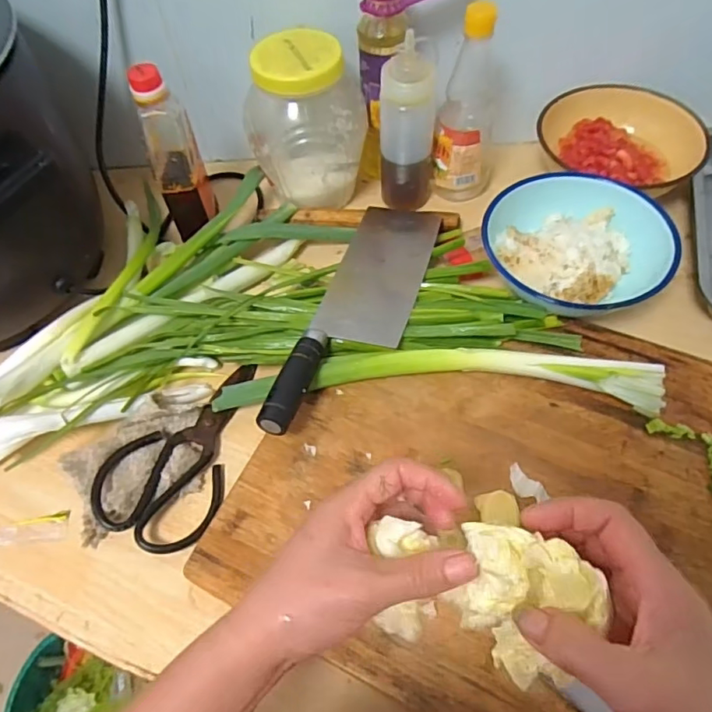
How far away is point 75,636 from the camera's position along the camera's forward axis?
40.2 cm

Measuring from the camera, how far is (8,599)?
42.0 cm

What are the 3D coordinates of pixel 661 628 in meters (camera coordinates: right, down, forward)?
(0.125, 0.112, 0.216)

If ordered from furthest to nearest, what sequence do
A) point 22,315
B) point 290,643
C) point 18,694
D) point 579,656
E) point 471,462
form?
point 18,694 > point 22,315 > point 471,462 > point 290,643 > point 579,656

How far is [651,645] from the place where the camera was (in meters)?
0.216

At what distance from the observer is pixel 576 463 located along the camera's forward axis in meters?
0.434

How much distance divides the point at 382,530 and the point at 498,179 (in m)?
0.491

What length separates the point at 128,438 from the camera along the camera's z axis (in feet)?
1.526

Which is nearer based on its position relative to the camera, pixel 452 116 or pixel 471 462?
pixel 471 462

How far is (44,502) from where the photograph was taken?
460mm

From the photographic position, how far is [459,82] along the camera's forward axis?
1.745 ft

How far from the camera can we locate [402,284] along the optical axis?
0.514 m

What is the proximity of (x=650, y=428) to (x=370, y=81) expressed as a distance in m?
0.429

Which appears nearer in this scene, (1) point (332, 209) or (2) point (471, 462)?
(2) point (471, 462)

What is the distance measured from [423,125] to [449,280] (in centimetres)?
16.2

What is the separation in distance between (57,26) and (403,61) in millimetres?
345

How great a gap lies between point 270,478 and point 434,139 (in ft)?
1.297

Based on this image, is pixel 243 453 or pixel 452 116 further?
pixel 452 116

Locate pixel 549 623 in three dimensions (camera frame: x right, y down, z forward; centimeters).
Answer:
(8.6, 11.8, 23.3)

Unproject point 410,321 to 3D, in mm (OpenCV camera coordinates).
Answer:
(50, -32, 487)

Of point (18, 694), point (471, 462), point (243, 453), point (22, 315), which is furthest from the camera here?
point (18, 694)

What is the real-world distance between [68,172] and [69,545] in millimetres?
338

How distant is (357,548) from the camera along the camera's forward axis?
0.272 m
